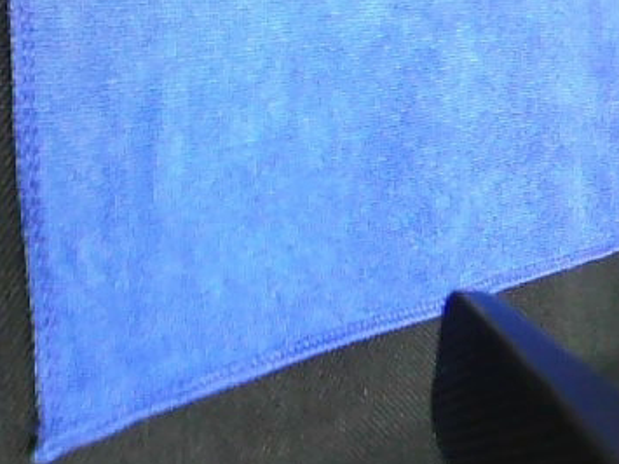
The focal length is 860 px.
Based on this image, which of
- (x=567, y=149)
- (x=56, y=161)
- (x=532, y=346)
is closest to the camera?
(x=532, y=346)

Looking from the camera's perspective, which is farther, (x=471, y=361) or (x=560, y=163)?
(x=560, y=163)

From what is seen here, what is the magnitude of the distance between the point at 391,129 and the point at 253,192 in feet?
0.191

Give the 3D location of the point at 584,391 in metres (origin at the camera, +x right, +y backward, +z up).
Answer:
(0.028, -0.096, -0.016)

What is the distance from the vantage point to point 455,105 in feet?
0.963

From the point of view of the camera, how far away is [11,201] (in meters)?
0.192

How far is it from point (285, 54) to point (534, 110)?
122mm

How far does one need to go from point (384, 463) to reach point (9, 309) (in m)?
0.145

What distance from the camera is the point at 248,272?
9.53 inches

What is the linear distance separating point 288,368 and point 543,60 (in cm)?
15.3

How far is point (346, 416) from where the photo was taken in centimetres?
27.7

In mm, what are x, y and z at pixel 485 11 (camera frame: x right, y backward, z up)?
(61, -299, 76)

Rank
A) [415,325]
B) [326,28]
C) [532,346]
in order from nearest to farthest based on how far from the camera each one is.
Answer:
[532,346] → [326,28] → [415,325]

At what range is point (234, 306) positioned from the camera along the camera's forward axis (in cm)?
24.0

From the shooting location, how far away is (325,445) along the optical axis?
0.893ft

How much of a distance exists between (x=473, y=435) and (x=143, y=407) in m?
0.128

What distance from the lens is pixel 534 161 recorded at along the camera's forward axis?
0.327 m

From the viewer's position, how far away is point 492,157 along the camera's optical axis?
311 mm

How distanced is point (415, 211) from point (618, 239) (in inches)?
4.95

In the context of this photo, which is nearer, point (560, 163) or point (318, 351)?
point (318, 351)

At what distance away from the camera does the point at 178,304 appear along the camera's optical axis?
22.7cm

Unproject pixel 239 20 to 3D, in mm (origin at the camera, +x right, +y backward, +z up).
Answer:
(-19, -228, 57)

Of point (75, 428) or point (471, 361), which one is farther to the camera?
point (75, 428)
